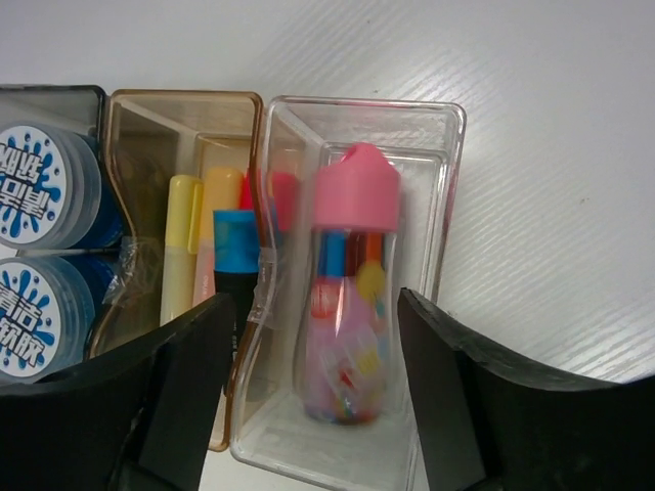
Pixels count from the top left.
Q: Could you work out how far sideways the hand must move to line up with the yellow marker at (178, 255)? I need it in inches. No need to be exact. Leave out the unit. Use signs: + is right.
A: -3
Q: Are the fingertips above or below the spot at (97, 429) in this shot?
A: above
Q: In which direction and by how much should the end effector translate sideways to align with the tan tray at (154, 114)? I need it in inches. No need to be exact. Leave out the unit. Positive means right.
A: -3
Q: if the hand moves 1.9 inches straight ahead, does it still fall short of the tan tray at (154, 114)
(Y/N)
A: Y
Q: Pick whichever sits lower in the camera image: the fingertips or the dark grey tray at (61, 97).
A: the fingertips
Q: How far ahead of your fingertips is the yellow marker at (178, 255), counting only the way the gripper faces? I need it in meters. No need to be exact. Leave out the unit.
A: 0.06
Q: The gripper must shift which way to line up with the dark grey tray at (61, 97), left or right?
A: left
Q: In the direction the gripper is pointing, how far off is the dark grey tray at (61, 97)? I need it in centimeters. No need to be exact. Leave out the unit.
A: 10
